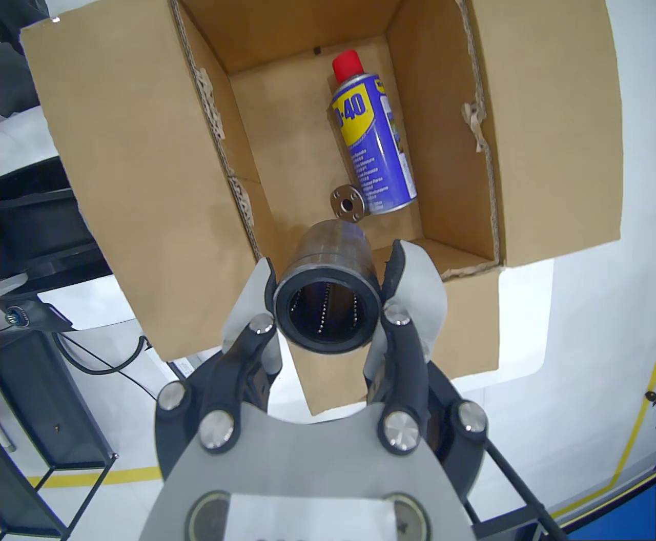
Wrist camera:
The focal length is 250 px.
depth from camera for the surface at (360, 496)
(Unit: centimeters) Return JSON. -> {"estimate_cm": 4.7}
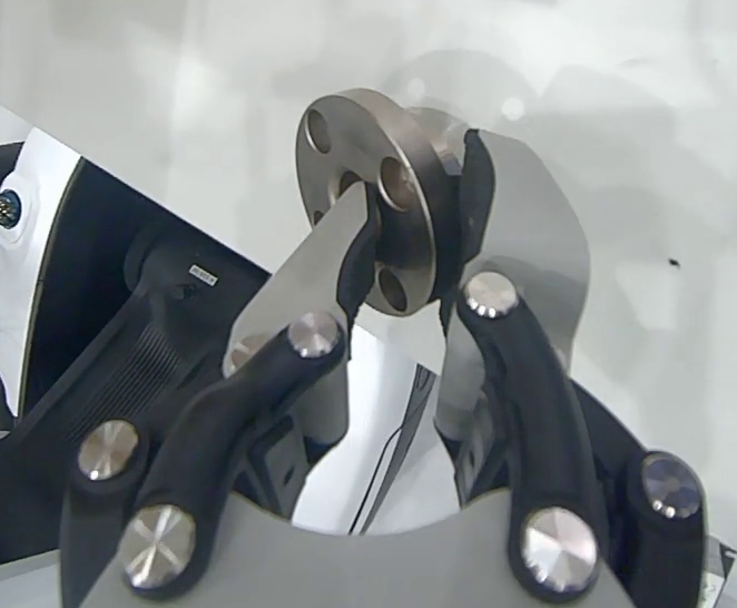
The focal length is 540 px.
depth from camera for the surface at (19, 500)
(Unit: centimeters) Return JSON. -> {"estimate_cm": 62.4}
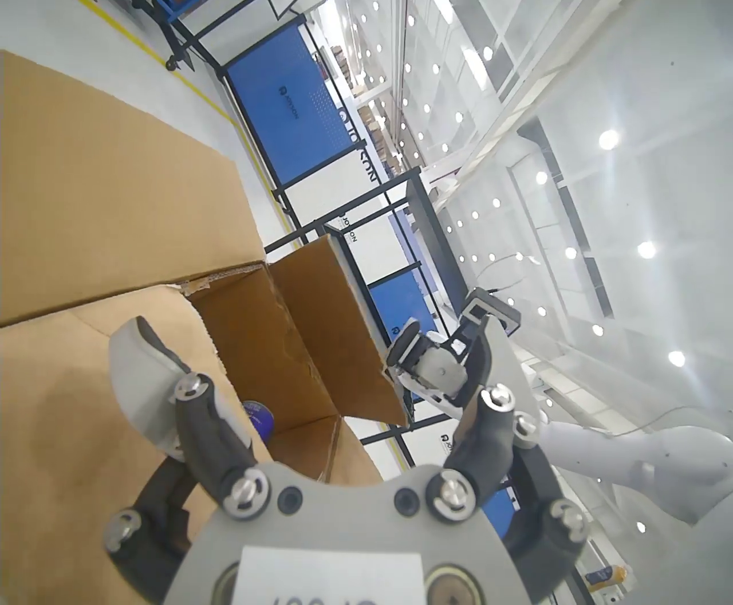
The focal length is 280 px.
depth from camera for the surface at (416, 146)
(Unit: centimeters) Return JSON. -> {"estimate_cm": 485.3}
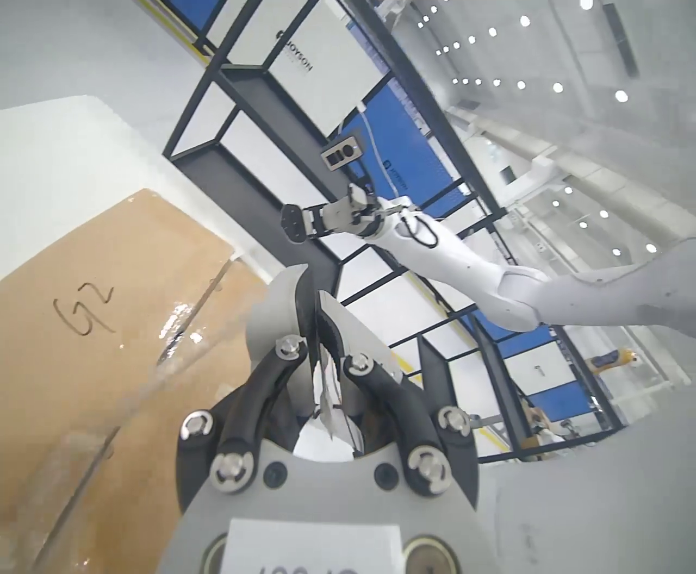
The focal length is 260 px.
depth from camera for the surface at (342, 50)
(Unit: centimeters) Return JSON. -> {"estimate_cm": 209.7}
